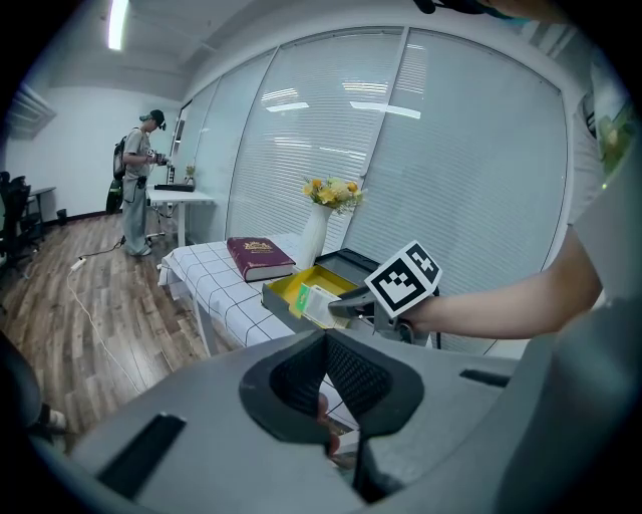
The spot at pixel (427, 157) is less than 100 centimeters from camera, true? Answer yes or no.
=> yes
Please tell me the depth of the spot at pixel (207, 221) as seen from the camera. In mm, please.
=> About 1452 millimeters from the camera.
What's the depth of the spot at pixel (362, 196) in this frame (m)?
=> The camera is 0.492 meters from the spot at pixel (362, 196).
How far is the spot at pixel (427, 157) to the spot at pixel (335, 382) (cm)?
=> It's about 86.1 centimeters.
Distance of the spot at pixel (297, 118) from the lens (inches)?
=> Depth: 30.3 inches.
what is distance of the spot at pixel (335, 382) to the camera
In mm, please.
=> It's roughly 88 millimeters from the lens.
